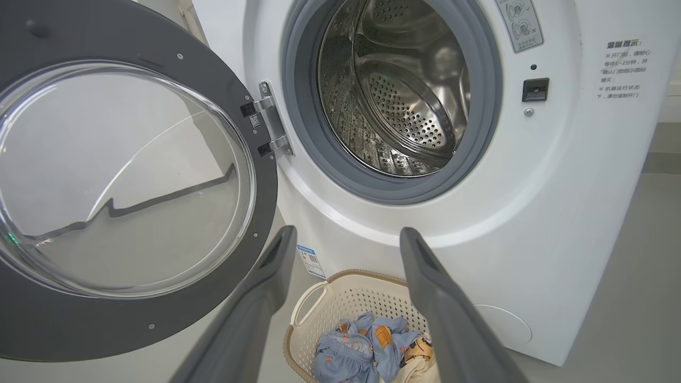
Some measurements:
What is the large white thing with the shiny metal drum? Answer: A washing machine
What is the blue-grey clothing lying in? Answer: A cream laundry basket
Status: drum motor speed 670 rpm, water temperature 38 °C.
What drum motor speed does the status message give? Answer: The drum motor speed is given as 670 rpm.
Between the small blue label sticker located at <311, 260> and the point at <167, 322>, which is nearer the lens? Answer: the point at <167, 322>
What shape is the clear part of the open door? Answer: The clear part of the door is round.
